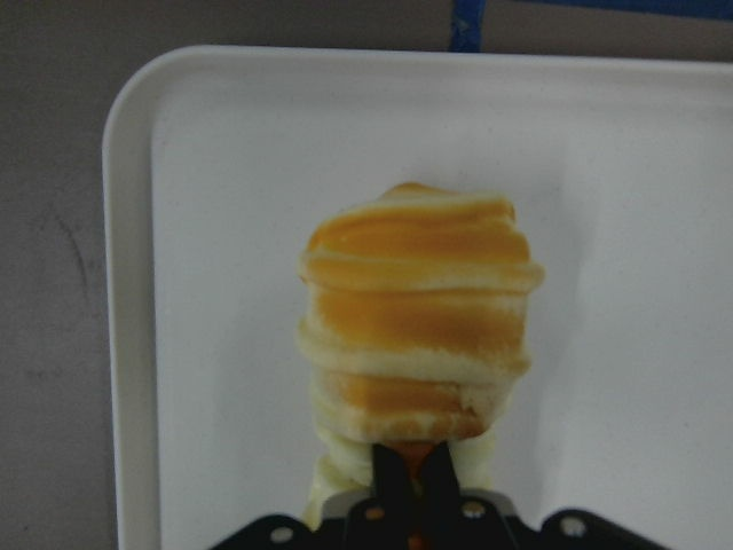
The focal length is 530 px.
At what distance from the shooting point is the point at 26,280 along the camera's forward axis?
190 mm

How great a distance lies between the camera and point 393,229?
14.5cm

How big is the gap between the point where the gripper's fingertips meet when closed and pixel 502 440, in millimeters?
44

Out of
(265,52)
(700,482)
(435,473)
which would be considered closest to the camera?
(435,473)

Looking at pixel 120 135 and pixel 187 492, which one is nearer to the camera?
pixel 120 135

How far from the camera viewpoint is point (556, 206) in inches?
6.78

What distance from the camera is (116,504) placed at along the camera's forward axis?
20.4 centimetres

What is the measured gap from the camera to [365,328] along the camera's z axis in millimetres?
141

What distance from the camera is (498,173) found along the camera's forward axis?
0.562ft

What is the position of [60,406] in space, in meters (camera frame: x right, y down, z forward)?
(-0.118, 0.051, 0.198)

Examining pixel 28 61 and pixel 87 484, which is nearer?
pixel 28 61

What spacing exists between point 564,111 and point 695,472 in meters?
0.134

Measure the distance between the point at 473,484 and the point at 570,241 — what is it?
0.083 meters

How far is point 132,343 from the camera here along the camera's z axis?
184mm

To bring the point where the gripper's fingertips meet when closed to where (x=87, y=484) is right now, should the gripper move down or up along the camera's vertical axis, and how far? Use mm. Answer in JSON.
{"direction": "down", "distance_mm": 22}

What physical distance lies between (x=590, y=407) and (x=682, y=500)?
49 mm

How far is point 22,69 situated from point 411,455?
17.7cm

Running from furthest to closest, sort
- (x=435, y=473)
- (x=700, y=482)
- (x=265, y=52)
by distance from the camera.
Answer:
(x=700, y=482) → (x=265, y=52) → (x=435, y=473)

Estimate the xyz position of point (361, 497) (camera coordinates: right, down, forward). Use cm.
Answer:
(-0.3, 5.5, 12.8)

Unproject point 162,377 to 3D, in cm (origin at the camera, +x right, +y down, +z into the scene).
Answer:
(-7.6, 3.8, 19.1)

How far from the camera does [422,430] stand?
0.139 metres

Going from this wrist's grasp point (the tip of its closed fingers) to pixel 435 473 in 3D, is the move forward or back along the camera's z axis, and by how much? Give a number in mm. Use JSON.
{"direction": "back", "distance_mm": 28}

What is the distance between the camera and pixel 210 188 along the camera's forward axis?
17.8 centimetres

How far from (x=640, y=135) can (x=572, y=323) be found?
0.064 metres

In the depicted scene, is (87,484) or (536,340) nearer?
(536,340)

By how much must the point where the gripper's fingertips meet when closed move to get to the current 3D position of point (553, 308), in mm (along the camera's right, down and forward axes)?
(50, -47, 18)

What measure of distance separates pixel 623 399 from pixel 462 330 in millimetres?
80
